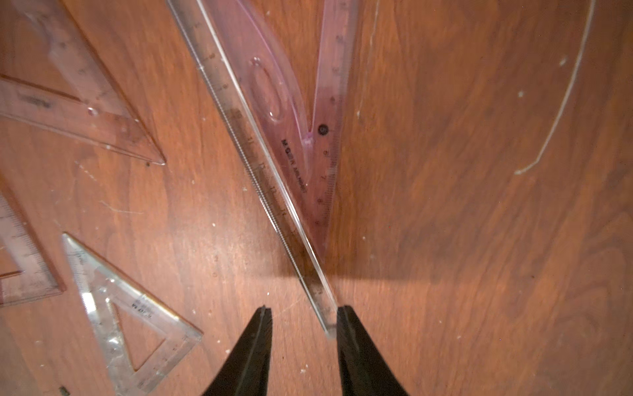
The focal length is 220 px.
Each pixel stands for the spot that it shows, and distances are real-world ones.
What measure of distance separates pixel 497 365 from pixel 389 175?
0.394 feet

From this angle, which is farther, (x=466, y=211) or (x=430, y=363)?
(x=430, y=363)

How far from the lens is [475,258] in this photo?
0.104 meters

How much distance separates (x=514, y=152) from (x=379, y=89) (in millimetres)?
61

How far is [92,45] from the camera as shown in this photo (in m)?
0.085

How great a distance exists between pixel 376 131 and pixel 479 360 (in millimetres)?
129

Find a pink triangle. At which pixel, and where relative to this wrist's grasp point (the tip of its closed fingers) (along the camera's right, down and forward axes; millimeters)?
[318,102], offset (3, -85, -8)

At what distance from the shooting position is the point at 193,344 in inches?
4.90

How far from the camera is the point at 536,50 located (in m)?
0.081

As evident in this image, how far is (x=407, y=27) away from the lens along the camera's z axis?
0.080 m

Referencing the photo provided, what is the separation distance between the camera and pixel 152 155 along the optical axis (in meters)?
0.096

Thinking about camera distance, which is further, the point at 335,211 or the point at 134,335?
the point at 134,335

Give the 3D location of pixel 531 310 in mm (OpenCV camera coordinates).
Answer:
(112, 53, 111)

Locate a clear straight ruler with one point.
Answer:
[260,165]

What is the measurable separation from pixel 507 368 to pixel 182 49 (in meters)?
0.213

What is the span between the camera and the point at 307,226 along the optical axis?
102mm

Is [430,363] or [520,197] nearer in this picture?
[520,197]

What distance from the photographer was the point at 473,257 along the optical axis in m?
0.104

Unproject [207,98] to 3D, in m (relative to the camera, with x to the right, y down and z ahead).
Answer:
(-0.040, -0.036, 0.089)
